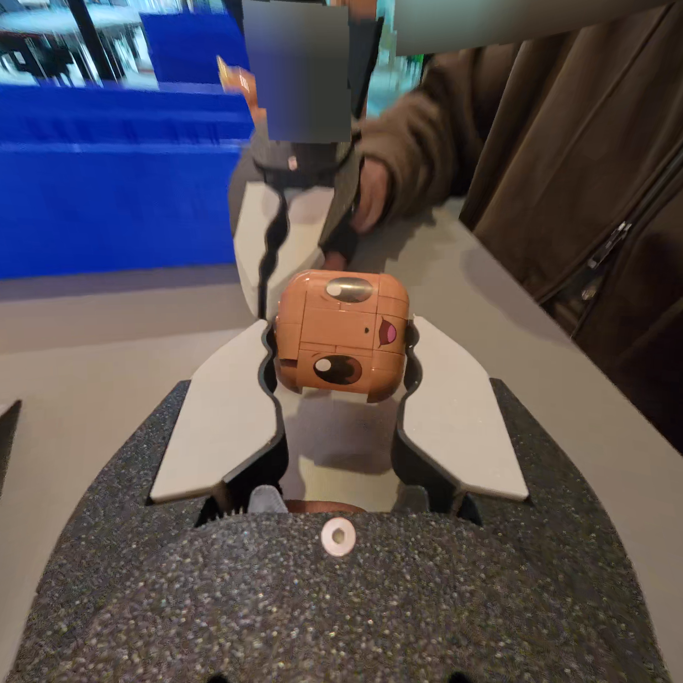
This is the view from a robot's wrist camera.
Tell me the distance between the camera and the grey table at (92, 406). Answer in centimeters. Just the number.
18.0

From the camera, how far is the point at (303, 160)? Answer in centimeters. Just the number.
18.9

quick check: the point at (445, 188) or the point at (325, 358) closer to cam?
point at (325, 358)

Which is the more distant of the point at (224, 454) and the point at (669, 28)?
point at (669, 28)

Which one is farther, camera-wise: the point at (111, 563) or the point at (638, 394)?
point at (638, 394)

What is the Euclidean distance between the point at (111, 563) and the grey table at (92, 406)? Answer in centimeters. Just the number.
17.5

